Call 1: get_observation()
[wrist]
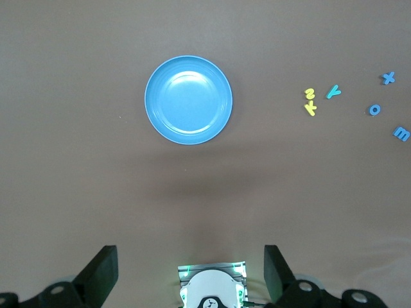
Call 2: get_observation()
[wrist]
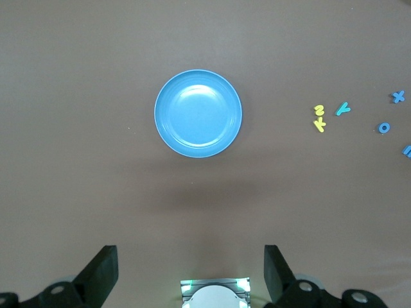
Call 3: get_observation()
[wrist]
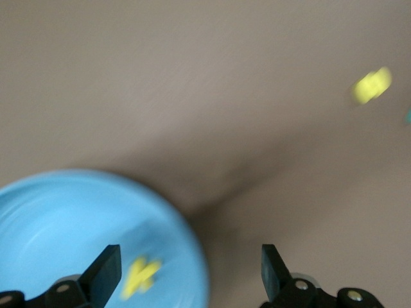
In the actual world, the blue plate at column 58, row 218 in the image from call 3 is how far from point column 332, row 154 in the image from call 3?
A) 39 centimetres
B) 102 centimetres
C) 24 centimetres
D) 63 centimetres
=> C
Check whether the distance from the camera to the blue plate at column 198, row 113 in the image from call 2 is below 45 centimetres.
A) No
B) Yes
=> A
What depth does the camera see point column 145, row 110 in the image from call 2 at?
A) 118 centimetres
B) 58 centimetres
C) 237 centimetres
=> B
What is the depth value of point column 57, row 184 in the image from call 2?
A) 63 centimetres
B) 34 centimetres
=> A
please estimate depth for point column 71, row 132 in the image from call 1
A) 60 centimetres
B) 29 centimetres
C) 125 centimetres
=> A
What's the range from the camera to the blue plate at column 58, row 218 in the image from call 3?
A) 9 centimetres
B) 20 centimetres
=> B
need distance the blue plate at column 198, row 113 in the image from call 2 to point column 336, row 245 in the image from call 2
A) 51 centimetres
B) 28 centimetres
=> A
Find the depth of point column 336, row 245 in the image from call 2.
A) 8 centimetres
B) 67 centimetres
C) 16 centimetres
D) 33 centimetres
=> B
